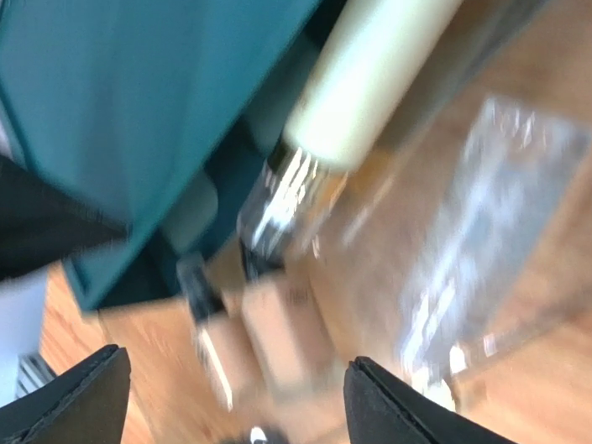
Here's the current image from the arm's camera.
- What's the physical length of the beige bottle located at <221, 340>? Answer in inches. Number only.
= 4.1
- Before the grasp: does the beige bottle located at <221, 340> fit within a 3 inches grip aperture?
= Yes
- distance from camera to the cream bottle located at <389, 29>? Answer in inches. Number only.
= 9.0
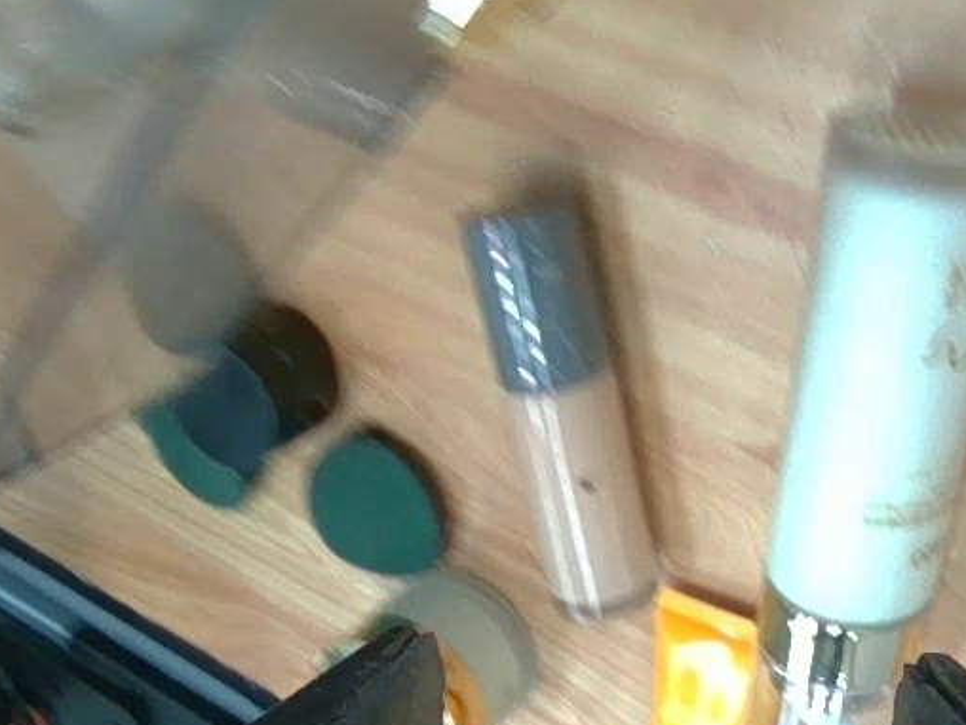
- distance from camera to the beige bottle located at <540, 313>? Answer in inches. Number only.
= 12.4
